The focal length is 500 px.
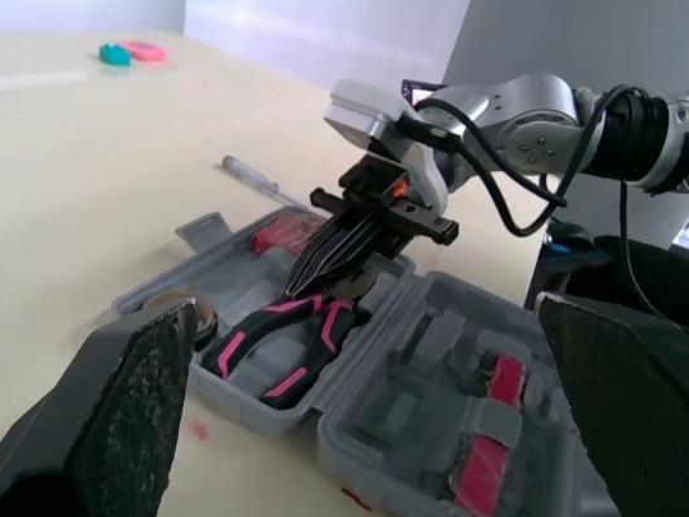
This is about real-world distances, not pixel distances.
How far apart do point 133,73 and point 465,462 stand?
2.132ft

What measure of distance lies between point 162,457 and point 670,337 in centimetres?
8.0

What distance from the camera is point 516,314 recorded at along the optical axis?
0.34 m

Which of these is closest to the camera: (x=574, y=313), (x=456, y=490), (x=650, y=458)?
(x=650, y=458)

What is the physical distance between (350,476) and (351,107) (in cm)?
18.5

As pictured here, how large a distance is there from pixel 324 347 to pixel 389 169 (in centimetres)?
11.4

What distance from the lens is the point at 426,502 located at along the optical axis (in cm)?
20.1

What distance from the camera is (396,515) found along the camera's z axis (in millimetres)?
205

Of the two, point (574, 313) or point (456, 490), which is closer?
point (574, 313)

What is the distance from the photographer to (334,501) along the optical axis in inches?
8.08

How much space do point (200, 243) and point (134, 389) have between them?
252 millimetres

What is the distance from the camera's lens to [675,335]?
7.4cm

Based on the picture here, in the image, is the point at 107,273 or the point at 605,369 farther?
the point at 107,273

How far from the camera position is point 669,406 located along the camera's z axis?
6.6 centimetres

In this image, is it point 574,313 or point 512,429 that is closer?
point 574,313

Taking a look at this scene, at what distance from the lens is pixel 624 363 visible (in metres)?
0.08

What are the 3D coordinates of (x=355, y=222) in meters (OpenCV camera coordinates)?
(0.007, -0.022, 0.316)

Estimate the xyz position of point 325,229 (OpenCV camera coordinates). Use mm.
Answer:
(-11, -18, 318)

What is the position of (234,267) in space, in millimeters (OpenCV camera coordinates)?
(-71, 6, 319)

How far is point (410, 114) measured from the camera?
10.97 inches

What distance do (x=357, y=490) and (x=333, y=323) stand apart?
0.10 m

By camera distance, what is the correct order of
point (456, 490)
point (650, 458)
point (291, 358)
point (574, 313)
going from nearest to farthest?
1. point (650, 458)
2. point (574, 313)
3. point (456, 490)
4. point (291, 358)

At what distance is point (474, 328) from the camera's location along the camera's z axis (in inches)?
12.90
